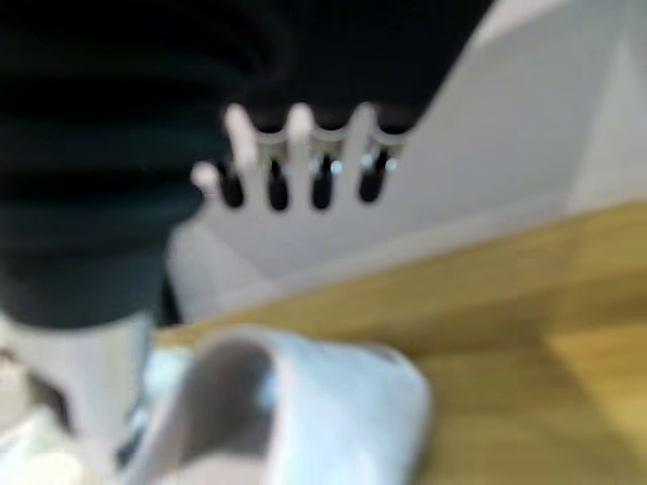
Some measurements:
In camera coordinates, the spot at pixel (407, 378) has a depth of 210 millimetres.
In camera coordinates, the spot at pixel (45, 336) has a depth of 105 millimetres.
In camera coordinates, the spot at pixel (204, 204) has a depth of 95 millimetres.
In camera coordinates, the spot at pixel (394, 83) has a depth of 81 millimetres.
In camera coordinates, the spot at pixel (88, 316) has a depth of 105 millimetres.
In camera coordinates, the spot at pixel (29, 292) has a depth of 93 millimetres.
